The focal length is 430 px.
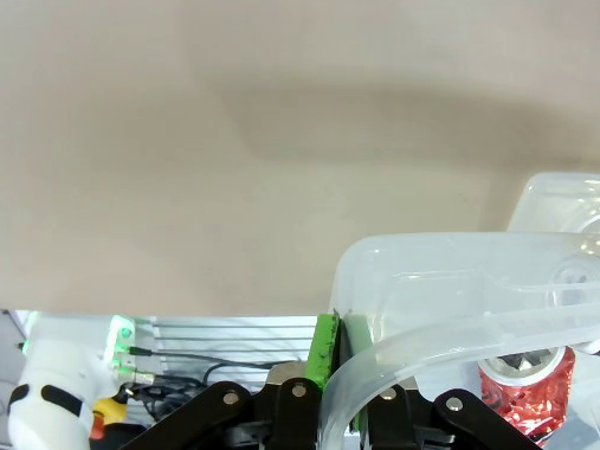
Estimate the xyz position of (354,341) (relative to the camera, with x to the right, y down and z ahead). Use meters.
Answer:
(0.018, 0.039, 0.140)

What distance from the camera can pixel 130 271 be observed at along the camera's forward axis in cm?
39.1

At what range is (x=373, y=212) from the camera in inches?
14.87

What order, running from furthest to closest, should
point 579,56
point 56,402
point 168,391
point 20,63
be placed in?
1. point 168,391
2. point 56,402
3. point 579,56
4. point 20,63

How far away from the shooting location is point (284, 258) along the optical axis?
15.71 inches

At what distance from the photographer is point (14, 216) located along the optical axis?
13.52 inches

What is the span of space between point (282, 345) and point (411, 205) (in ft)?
1.30

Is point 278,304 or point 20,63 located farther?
point 278,304

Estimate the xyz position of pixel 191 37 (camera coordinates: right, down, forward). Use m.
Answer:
(-0.078, -0.133, 0.278)

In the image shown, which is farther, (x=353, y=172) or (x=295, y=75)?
(x=353, y=172)

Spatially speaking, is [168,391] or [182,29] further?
[168,391]

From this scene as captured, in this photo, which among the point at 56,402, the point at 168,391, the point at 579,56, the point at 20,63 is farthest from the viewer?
the point at 168,391

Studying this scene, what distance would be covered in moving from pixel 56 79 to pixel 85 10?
60 millimetres

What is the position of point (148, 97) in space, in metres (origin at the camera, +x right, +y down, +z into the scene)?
(-0.114, -0.096, 0.300)

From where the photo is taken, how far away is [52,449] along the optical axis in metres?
0.38

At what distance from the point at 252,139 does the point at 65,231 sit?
7.74 inches

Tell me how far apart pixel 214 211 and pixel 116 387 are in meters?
0.41

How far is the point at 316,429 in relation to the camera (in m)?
0.09

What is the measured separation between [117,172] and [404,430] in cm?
31.1

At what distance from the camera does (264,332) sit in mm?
667

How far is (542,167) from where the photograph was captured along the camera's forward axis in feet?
1.19

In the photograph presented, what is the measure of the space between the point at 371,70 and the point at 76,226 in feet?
0.94

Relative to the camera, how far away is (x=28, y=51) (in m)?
0.26
